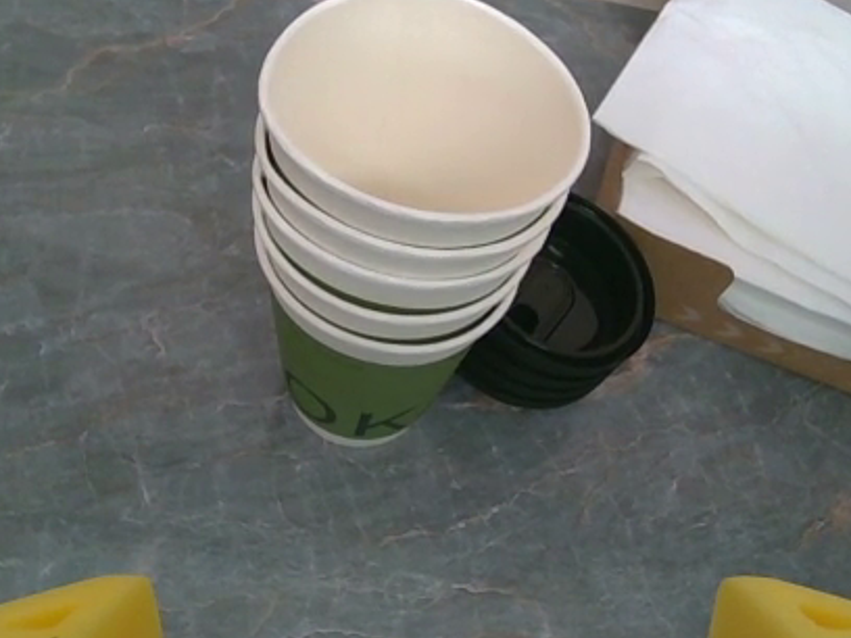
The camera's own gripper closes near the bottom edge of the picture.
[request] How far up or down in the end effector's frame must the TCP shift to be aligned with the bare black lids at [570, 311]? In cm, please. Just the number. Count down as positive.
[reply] 8.4
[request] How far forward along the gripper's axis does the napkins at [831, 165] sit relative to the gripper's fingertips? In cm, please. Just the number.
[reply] 33.0
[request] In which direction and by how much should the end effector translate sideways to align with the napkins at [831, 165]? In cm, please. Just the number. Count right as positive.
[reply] 19.6
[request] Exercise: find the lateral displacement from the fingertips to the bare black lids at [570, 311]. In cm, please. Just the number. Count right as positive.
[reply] 5.9
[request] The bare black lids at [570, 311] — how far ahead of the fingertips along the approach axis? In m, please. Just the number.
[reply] 0.255
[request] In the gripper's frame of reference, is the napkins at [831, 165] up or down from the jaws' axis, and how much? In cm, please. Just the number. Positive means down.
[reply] 3.9
